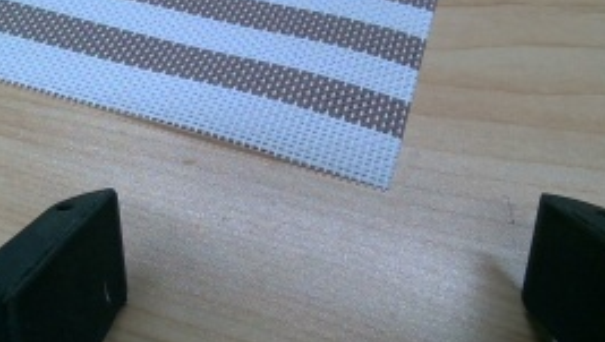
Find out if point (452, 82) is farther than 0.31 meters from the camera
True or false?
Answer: False
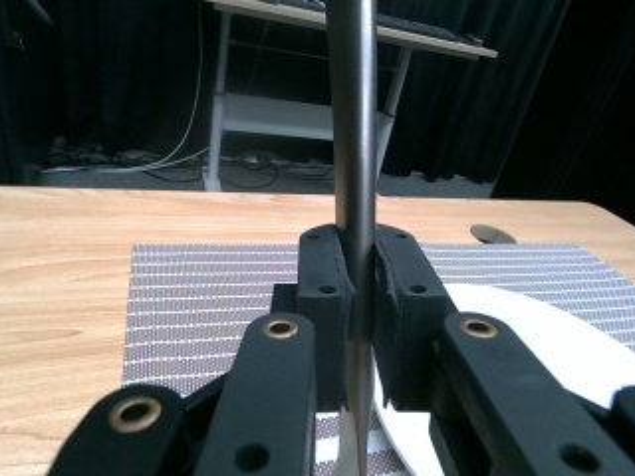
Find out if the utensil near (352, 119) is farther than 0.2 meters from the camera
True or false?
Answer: False
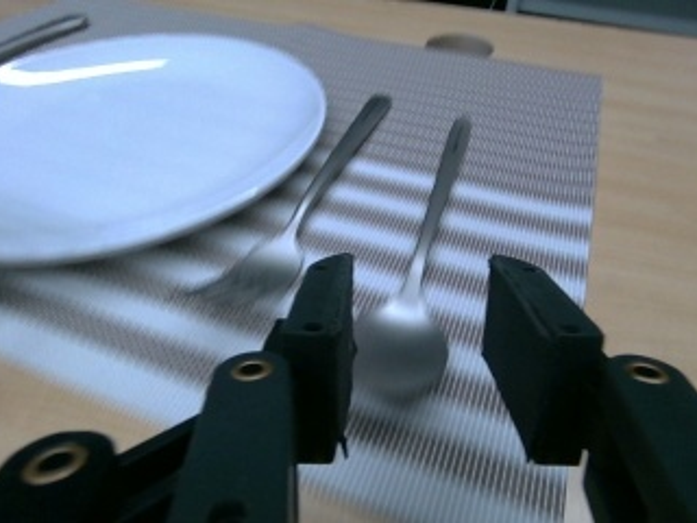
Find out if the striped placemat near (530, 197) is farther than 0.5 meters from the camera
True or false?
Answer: False
